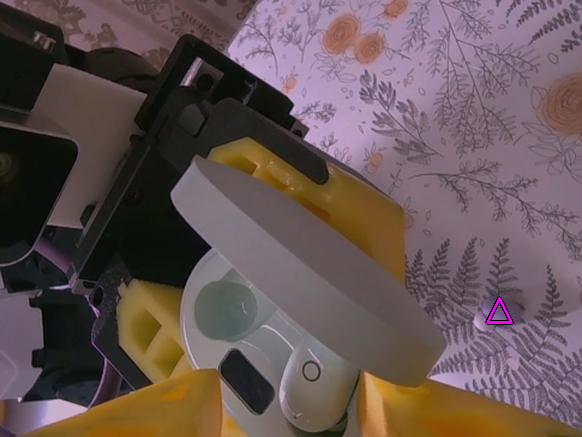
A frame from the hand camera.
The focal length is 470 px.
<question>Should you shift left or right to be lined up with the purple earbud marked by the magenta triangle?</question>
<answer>Right.</answer>
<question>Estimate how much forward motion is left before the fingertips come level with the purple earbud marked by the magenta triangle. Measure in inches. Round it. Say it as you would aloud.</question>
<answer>Six inches.</answer>
